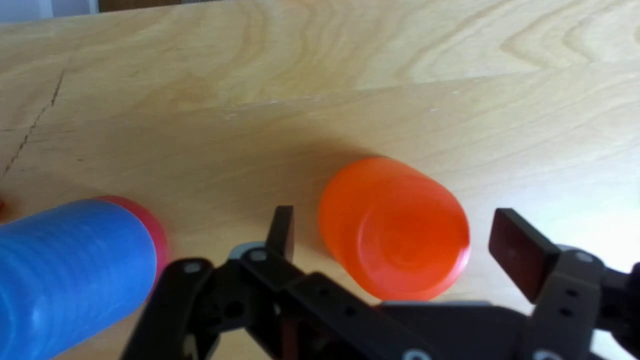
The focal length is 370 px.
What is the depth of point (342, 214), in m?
0.173
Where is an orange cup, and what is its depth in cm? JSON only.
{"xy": [394, 234], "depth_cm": 15.3}
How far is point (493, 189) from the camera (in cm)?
24.0
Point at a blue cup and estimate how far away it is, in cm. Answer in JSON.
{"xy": [75, 272], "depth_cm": 16.0}
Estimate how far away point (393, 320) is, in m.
0.079
